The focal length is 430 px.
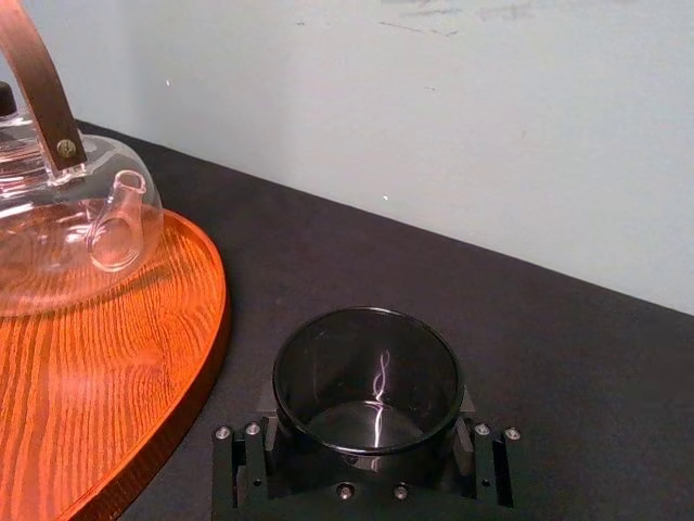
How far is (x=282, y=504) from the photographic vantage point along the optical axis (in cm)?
11.7

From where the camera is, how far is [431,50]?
0.291 m

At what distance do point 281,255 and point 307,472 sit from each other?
205 mm

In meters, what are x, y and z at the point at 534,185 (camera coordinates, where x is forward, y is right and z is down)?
(0.294, 0.128, -0.057)

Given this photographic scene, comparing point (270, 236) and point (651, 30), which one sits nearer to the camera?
point (651, 30)

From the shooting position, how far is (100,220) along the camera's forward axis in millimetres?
238

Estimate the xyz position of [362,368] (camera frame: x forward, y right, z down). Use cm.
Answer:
(19.5, 0.6, 4.6)

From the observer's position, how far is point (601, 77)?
0.243m

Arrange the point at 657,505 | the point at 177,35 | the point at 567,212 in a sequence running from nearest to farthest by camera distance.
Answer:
the point at 657,505 → the point at 567,212 → the point at 177,35

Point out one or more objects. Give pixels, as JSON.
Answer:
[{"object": "glass", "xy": [368, 375]}]

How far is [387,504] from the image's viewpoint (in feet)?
0.380

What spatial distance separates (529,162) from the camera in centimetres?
28.8

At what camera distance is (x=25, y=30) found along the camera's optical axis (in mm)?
207

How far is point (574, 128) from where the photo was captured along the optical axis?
26.3 centimetres

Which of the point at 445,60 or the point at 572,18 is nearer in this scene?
the point at 572,18

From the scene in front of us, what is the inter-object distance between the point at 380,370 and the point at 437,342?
0.033m

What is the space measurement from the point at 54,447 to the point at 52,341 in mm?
79

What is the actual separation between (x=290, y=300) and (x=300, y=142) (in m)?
0.180
